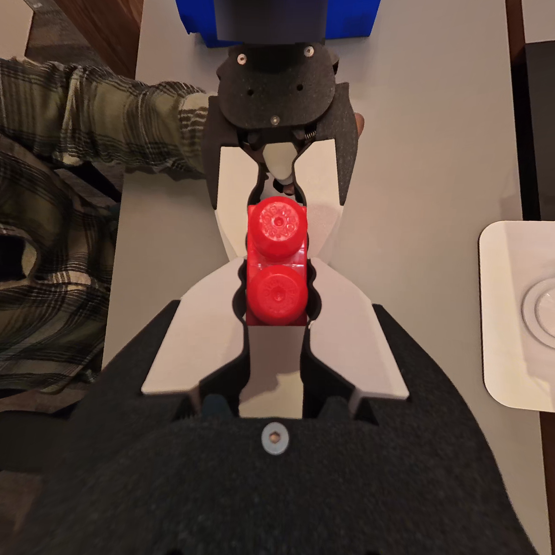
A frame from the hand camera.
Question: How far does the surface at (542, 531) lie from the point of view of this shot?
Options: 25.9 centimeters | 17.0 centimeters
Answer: 25.9 centimeters

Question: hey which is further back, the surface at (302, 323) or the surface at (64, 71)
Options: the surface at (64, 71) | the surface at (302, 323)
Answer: the surface at (64, 71)

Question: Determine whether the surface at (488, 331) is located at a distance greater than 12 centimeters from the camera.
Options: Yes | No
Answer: Yes

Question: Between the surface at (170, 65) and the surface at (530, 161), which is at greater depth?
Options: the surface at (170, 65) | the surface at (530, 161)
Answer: the surface at (170, 65)

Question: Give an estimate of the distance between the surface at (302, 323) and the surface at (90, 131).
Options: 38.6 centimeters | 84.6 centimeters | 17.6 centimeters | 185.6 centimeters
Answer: 38.6 centimeters

